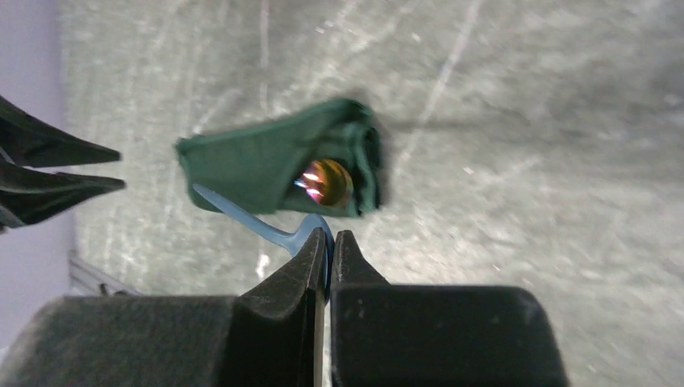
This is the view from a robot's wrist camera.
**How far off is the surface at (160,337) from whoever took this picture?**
about 3.1cm

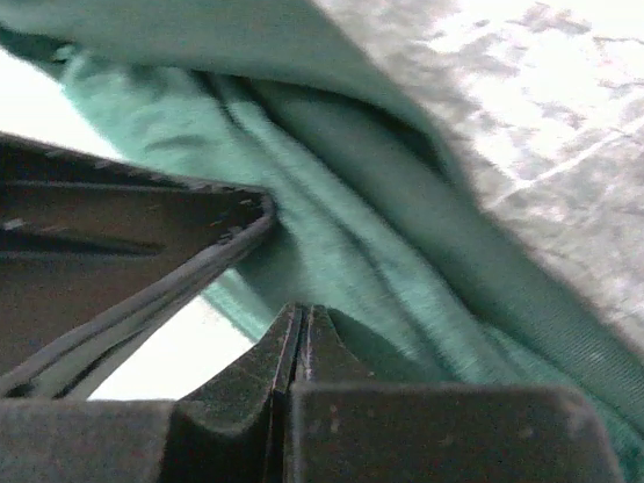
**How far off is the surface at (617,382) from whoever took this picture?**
about 10.6cm

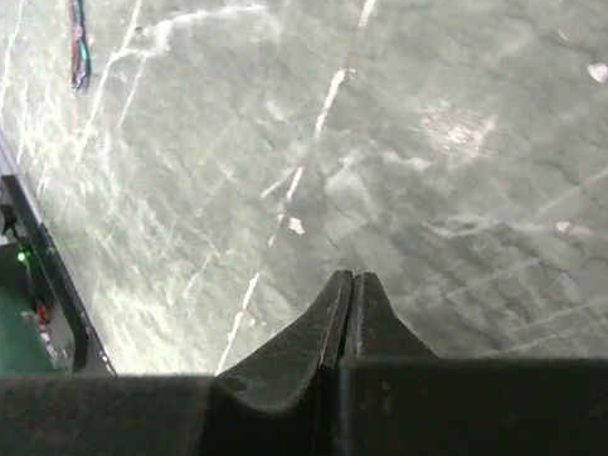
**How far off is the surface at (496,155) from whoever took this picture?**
about 13.2cm

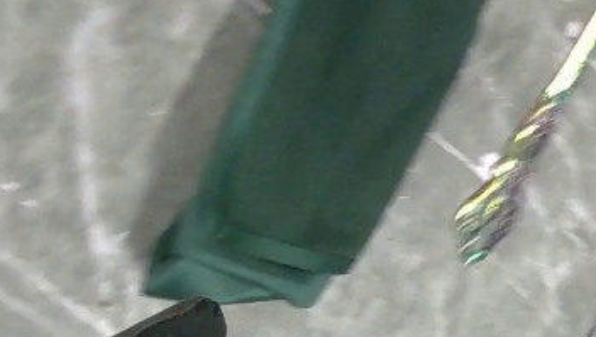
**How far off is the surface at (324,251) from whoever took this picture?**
about 30.9cm

